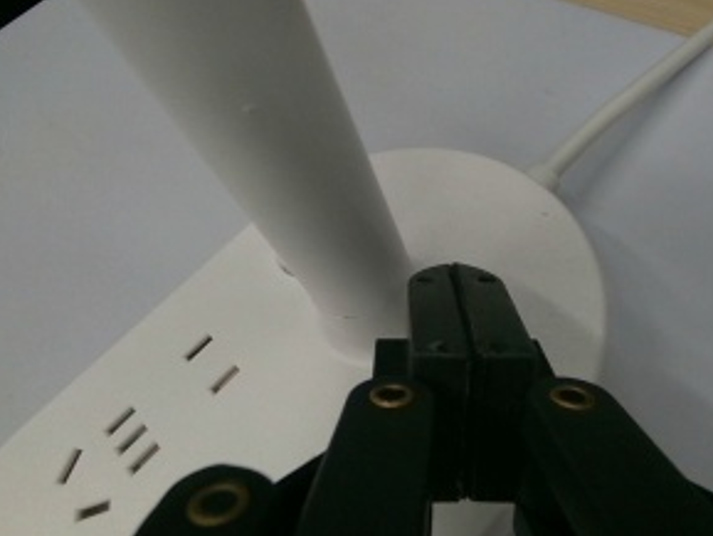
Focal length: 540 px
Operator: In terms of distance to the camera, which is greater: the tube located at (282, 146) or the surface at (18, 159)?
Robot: The surface at (18, 159).
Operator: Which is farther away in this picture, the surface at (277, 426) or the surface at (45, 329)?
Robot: The surface at (45, 329).
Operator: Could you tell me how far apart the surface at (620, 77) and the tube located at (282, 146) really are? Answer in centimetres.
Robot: 15.5 centimeters.
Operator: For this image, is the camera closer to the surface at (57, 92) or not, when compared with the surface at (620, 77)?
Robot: No.
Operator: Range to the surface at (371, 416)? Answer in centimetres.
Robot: 6.5 centimeters.
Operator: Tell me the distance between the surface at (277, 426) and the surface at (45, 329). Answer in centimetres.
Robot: 12.6 centimeters.
